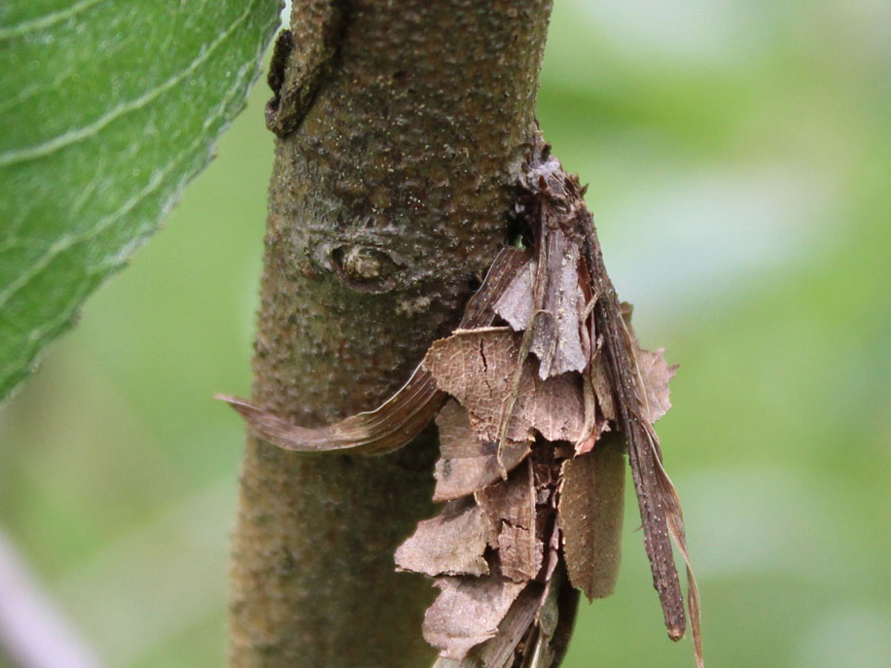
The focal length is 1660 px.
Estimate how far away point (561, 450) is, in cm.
8.7
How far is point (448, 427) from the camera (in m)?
0.087
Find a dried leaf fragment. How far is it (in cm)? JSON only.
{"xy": [506, 387], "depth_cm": 8.6}
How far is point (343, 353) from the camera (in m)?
0.090
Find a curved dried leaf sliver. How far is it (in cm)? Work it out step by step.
Position in the image: (398, 405)
Endpoints: (290, 450), (529, 259)
Size in the image = √((529 - 290)² + (450 - 259)²) = 306 px
Physical size ≈ 1.6 cm
Distance from the camera = focal length · physical size / size in the image = 1660 · 1.6 / 306 = 8.7 cm
